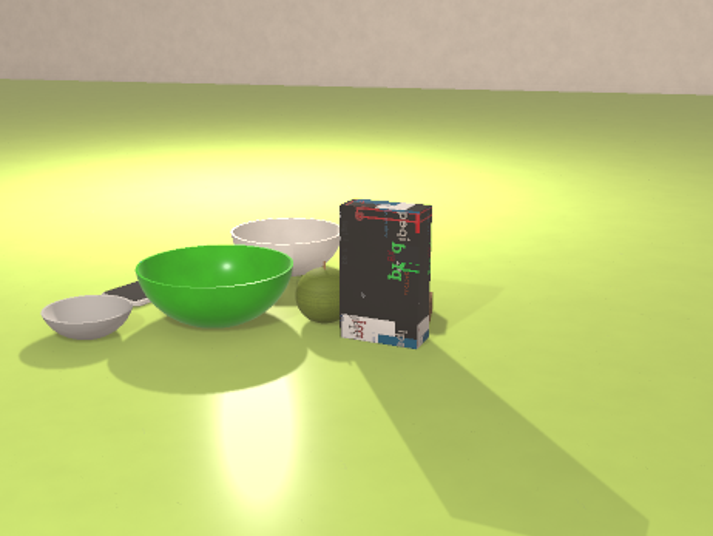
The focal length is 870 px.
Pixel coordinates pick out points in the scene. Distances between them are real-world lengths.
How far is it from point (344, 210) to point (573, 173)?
121.8 cm

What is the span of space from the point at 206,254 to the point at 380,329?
295 mm

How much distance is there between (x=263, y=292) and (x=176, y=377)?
158mm

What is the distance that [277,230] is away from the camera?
136.1 cm

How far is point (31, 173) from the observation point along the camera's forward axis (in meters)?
2.089

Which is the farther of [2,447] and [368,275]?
[368,275]

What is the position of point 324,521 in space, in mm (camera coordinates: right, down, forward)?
(-24, 191, 657)

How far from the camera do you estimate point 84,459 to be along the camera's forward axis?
0.746m

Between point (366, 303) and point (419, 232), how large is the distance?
109mm

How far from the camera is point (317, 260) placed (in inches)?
48.86

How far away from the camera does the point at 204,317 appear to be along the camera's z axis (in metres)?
1.016

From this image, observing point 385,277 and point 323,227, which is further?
point 323,227

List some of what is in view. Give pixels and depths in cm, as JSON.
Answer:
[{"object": "box", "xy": [385, 272], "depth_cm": 98.5}, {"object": "bowl", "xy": [215, 274], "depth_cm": 116.7}]

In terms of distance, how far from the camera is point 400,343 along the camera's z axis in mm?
1000

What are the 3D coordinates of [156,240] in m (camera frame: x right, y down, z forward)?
(-0.338, -0.047, 1.474)

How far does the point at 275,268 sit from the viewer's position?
1140 mm

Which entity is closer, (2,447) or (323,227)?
(2,447)

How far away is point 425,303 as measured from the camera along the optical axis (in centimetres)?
100.2
